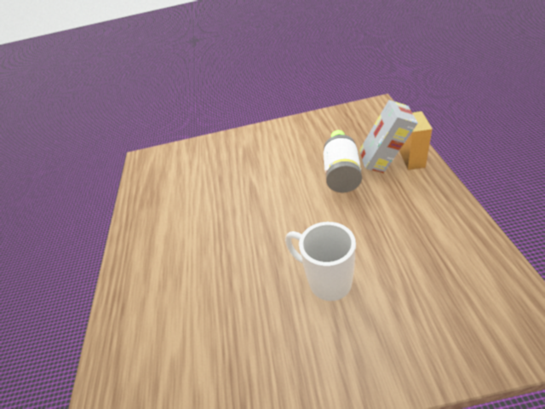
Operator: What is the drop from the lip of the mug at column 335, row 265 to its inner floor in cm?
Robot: 9.7 centimetres.
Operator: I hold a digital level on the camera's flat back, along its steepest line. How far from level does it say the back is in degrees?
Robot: 46°.
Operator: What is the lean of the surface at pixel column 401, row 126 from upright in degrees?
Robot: 0°.
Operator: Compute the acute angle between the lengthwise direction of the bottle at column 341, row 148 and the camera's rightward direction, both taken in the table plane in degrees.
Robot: 87°.
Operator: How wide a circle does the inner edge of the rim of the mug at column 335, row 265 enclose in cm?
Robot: 7.0 centimetres.
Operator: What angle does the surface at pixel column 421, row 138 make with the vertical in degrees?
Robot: 0°.
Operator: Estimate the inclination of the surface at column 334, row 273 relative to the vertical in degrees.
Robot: 1°.
